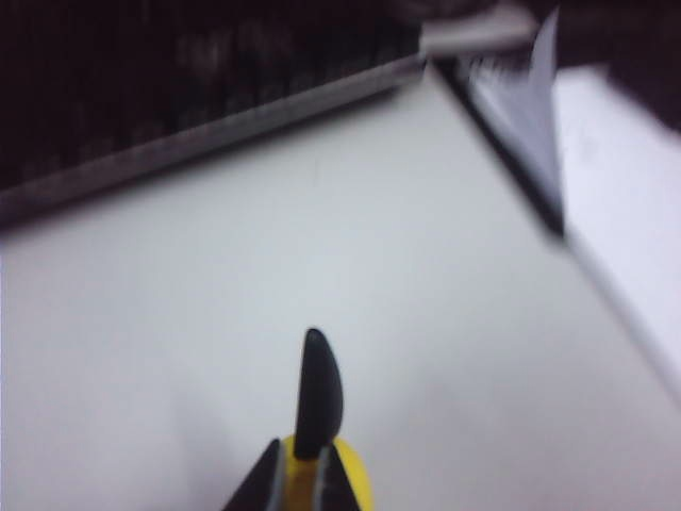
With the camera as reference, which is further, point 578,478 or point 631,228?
point 631,228

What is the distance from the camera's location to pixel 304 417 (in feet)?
0.297

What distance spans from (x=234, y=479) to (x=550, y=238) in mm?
194

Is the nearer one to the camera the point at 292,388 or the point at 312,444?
the point at 312,444

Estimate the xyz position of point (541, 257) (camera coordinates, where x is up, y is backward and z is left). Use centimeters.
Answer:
(0.0, -25.0, -9.9)

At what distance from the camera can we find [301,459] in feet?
0.311

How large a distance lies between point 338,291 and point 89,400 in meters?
0.107

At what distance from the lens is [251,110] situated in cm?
25.6

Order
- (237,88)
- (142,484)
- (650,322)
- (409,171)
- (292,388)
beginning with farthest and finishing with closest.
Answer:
(409,171) → (237,88) → (650,322) → (292,388) → (142,484)

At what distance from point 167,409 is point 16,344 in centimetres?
6.7

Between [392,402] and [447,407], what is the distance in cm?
2.2

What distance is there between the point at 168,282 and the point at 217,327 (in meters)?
0.033

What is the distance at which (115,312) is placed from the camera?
20.1 centimetres

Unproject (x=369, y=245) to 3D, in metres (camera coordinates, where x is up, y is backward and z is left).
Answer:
(0.006, -0.242, -0.010)

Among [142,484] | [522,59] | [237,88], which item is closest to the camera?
[142,484]

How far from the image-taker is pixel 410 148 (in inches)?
11.80

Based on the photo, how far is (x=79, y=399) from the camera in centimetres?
17.6

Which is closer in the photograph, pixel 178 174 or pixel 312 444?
pixel 312 444

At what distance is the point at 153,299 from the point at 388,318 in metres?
0.102

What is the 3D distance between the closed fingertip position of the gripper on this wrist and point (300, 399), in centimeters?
1.2

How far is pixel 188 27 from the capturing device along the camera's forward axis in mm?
274

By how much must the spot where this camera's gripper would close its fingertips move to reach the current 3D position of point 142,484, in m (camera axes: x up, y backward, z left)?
(-0.037, -0.066, 0.059)

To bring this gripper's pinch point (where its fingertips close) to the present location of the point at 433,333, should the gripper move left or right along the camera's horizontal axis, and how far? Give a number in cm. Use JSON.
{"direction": "right", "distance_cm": 4.6}

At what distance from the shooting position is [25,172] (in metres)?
0.206

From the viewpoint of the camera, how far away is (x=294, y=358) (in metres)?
0.197

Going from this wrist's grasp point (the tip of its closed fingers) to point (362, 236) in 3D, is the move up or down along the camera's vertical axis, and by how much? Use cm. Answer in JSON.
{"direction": "up", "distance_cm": 4.8}

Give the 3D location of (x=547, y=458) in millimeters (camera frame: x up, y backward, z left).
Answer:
(-75, -182, -74)
